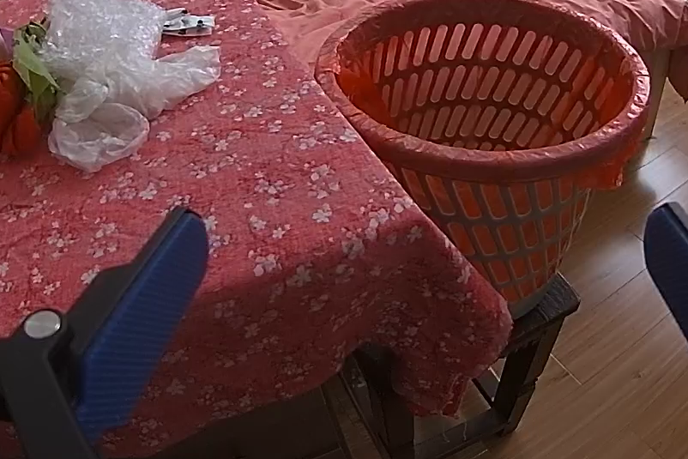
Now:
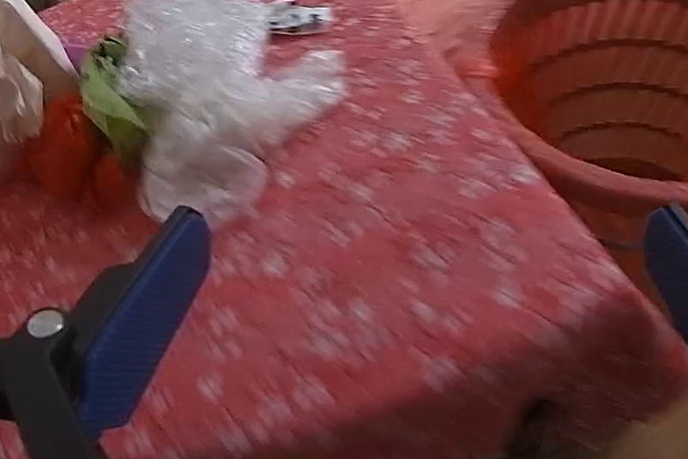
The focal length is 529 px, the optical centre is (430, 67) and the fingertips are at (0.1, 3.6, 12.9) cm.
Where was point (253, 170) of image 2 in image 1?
[140, 125]
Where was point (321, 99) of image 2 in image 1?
[198, 78]
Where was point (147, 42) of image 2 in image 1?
[65, 25]
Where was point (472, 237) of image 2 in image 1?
[301, 176]
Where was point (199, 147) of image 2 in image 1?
[100, 102]
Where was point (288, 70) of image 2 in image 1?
[175, 57]
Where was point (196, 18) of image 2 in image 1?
[106, 11]
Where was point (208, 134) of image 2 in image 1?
[107, 94]
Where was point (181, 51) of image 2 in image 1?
[92, 35]
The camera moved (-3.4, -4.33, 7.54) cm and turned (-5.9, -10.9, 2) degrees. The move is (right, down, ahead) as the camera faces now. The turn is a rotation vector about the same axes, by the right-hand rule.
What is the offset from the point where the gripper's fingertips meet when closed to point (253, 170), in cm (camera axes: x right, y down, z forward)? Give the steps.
Match in image 1: (140, 125)
Lens distortion: large, but it mostly cancels out here
With the camera's turn undone = (140, 125) rotated by (5.9, 10.9, -2) degrees = (262, 75)
Disparity in y = 75 - 170 = -95 px
Pixels from centre = 75 - 67 = 8 px
Depth = (focal length × move down - pixels from centre × move ahead) / disparity = (529 × (-4.33) - 8 × 7.54) / (-95) = (-2290.57 - 60.32) / (-95) = -2350.89 / (-95) = 24.7 cm
Right of the camera ≈ -8.7 cm
Down from the camera ≈ 5.1 cm
Offset = (right, down, depth) - fingertips = (-8.7, 5.1, 24.7) - (0.1, 3.6, 12.9) = (-8.8, 1.5, 11.8) cm
If I closed now, would that point be between the fingertips? no
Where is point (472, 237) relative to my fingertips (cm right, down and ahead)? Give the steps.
Match in image 1: (301, 176)
Lens distortion: small
With the camera's turn undone = (301, 176) rotated by (5.9, 10.9, -2) degrees = (408, 120)
Disparity in y = 120 - 237 = -117 px
Pixels from centre = 120 - 67 = 53 px
Depth = (focal length × move down - pixels from centre × move ahead) / disparity = (529 × (-4.33) - 53 × 7.54) / (-117) = (-2290.57 - 399.62) / (-117) = -2690.19 / (-117) = 23.0 cm
Right of the camera ≈ 1.9 cm
Down from the camera ≈ 7.7 cm
Offset = (right, down, depth) - fingertips = (1.9, 7.7, 23.0) - (0.1, 3.6, 12.9) = (1.8, 4.1, 10.1) cm
If I closed now, would that point be between the fingertips? no
